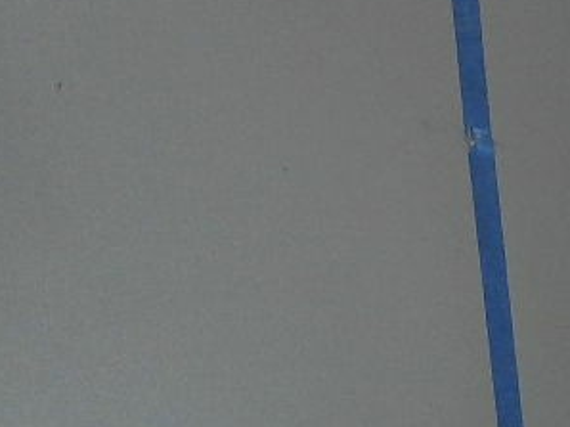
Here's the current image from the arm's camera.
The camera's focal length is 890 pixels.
distance from camera to point x=23, y=288 (mm)? 365mm.
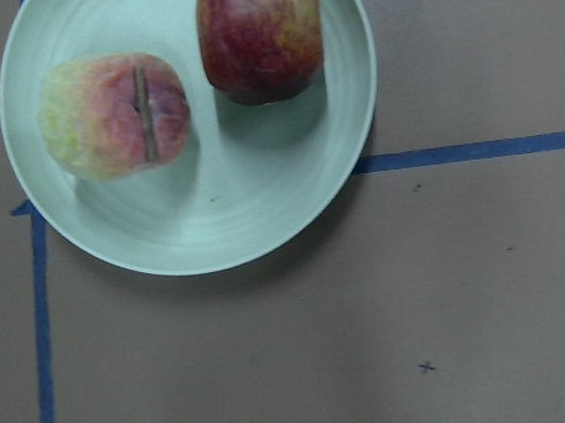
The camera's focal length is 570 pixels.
distance from camera to point x=394, y=330 (mm)? 343mm.
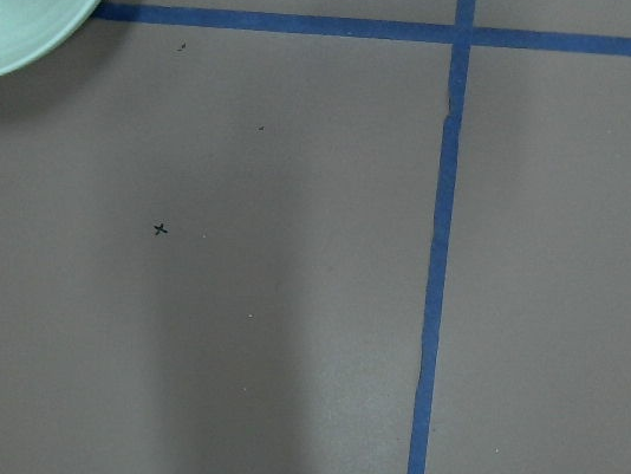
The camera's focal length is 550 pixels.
distance from camera to point x=291, y=291 (mm)? 327mm.
